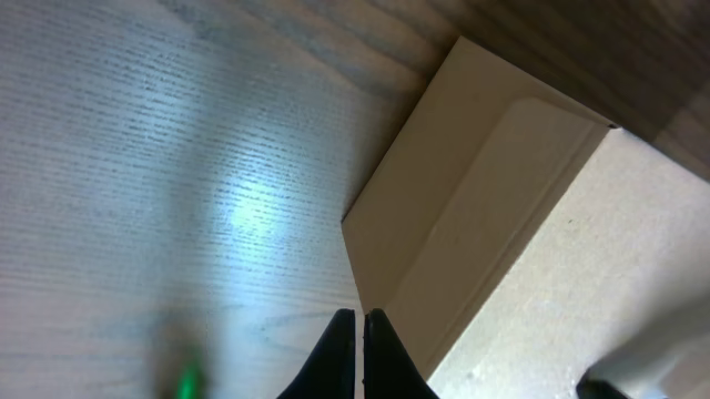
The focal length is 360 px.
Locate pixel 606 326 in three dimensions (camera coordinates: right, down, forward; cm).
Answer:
(11.2, 5.7, 16.1)

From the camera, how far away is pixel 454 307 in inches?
4.92

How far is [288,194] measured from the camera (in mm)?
216

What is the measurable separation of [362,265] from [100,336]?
20.6 centimetres

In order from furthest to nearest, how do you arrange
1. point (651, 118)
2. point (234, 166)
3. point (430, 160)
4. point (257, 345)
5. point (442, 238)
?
point (257, 345) > point (651, 118) > point (234, 166) > point (430, 160) > point (442, 238)

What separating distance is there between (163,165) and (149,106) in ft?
0.106

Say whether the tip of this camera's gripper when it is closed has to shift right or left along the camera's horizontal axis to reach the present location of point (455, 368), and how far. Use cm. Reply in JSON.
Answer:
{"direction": "right", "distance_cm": 3.6}

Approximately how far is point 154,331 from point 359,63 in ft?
0.794

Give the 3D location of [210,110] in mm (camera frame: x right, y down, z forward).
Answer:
(-71, -44, 174)

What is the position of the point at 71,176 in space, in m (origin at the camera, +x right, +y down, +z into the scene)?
(-0.143, -0.012, 0.178)

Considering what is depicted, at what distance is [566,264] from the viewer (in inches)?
4.95

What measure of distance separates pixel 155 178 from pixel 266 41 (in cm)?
9.4

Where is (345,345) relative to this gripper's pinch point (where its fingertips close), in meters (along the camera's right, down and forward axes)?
(-0.001, -0.004, -0.022)

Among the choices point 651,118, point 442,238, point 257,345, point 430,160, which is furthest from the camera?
point 257,345

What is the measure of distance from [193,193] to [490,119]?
158mm

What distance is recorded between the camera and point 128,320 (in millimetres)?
252

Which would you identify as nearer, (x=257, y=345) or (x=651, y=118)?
(x=651, y=118)

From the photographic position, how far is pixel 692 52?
22.1 cm

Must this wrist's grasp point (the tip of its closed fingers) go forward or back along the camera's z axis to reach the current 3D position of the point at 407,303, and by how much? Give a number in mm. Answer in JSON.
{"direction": "forward", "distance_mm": 53}

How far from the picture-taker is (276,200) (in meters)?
0.216

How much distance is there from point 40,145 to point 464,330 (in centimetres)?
20.1

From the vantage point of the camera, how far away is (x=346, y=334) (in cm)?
7.9

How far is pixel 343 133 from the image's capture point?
0.651 feet

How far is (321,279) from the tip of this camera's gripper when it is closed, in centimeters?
18.0

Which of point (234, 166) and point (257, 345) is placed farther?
point (257, 345)

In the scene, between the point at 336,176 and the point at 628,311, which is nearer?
the point at 628,311

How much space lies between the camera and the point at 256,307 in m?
0.275
